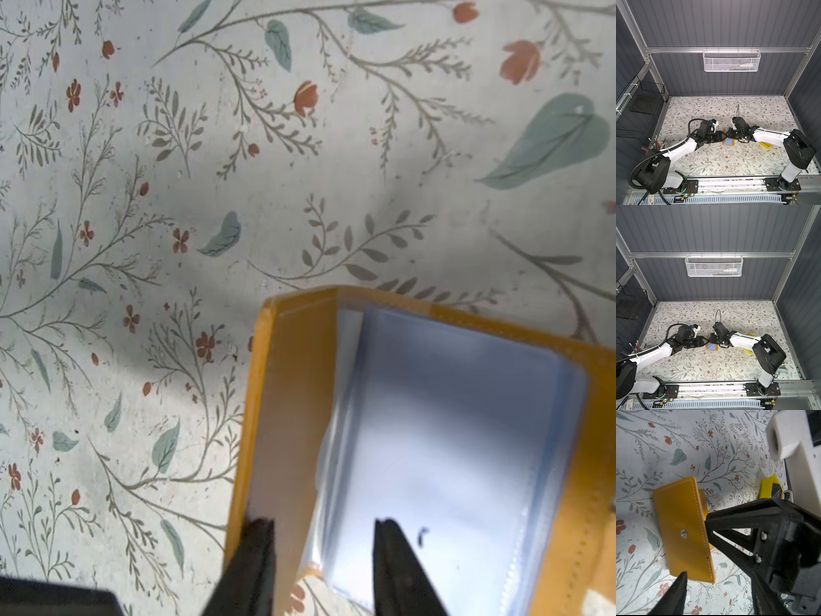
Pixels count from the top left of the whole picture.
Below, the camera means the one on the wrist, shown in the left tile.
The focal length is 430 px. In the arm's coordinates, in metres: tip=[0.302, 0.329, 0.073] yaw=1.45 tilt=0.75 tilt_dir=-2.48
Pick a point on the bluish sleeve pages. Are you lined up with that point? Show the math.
Bluish sleeve pages: at (449, 442)
Spot straight below the gripper: (402, 477)
Error right in the image: about 0.014 m
Error up in the image: about 0.012 m
Image right, in the arm's axes = (cos(yaw), sin(yaw)) = (cos(1.45), sin(1.45)) = (0.121, 0.993)
Image up, in the arm's axes = (-sin(yaw), cos(yaw)) = (-0.993, 0.121)
Move = error right * image right + error up * image up = 0.014 * (0.121, 0.993) + 0.012 * (-0.993, 0.121) = (-0.010, 0.015) m
Goal = tip + move = (0.302, 0.329) + (-0.010, 0.015) = (0.292, 0.344) m
Length of the move = sqrt((-0.010)^2 + 0.015^2) = 0.018 m
Lined up (within 0.02 m)? 0.018 < 0.02, so yes
